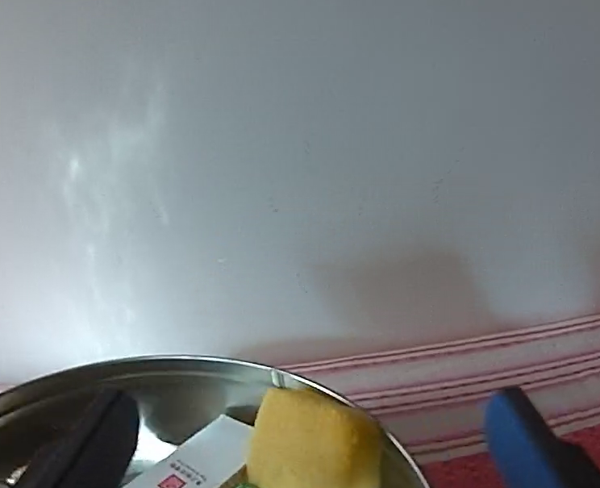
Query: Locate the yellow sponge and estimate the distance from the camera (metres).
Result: column 316, row 460, 0.182 metres
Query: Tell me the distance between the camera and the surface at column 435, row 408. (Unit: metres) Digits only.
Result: 0.285
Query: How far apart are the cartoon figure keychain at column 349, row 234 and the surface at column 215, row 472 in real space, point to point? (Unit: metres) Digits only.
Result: no cartoon figure keychain in view
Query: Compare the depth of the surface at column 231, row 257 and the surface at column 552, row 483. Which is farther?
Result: surface at column 231, row 257
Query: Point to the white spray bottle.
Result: can't see any white spray bottle
